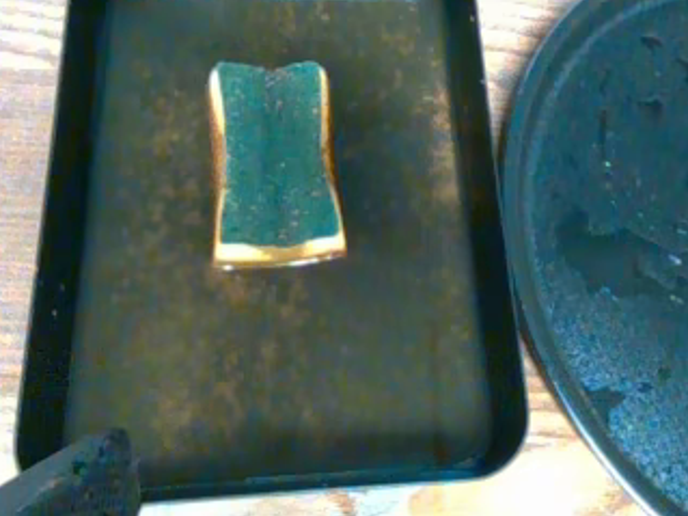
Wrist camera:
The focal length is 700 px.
Compute the real length of the sponge. [inches] Leave out the unit. Answer: 3.6
width of the sponge? [inches] Leave out the unit. Answer: 2.0
